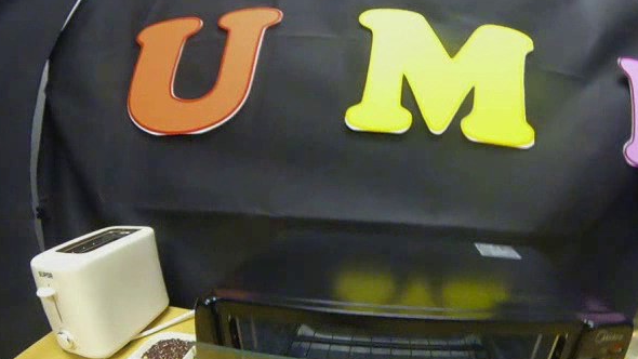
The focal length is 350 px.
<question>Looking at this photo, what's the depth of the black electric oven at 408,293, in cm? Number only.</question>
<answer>21.6</answer>
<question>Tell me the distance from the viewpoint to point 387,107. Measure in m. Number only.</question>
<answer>0.570</answer>
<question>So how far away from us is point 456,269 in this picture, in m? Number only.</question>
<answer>0.271</answer>
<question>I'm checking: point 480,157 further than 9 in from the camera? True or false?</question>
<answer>true</answer>
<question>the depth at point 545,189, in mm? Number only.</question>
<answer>516</answer>
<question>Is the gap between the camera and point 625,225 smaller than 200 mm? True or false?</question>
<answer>false</answer>
